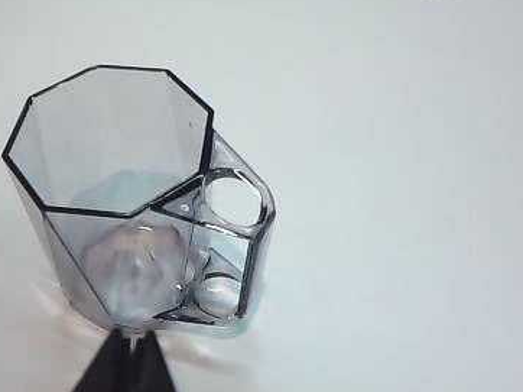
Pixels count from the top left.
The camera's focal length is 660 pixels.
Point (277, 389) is 0 mm above the table.
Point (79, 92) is 98 mm above the table.
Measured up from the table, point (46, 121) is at 96 mm.
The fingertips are 195 mm off the table.
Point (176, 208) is 103 mm above the table.
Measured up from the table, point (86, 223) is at 99 mm.
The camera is 288 mm above the table.
